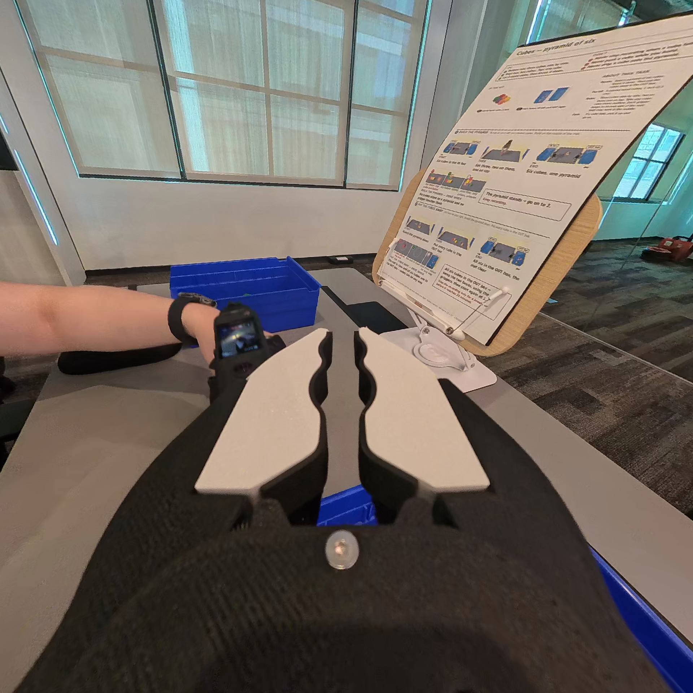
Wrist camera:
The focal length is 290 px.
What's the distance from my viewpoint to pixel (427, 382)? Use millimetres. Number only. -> 94
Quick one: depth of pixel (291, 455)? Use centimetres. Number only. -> 7.1
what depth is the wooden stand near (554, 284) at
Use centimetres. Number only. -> 35.3
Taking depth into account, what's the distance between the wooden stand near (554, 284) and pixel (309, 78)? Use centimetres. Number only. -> 318.9
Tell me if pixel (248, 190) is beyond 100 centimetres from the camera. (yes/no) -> Yes
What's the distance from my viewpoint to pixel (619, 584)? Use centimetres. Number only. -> 21.8
